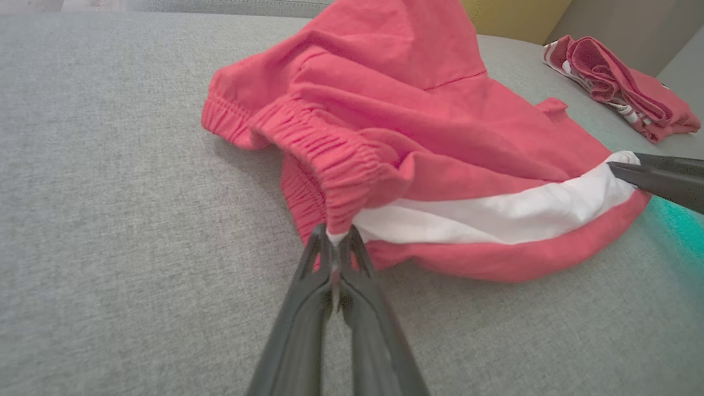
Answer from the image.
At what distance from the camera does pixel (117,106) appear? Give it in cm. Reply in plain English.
The camera sees pixel (117,106) at a depth of 16 cm.
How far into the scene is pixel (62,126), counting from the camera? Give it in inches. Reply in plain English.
Pixel (62,126) lies at roughly 6 in from the camera.
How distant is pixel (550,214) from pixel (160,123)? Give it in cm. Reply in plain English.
The 3D distance between pixel (160,123) and pixel (550,214) comes to 21 cm.
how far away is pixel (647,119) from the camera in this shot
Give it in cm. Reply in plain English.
The estimated depth of pixel (647,119) from the camera is 33 cm.
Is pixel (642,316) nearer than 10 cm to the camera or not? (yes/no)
No.
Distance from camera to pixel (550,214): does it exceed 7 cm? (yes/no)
Yes.
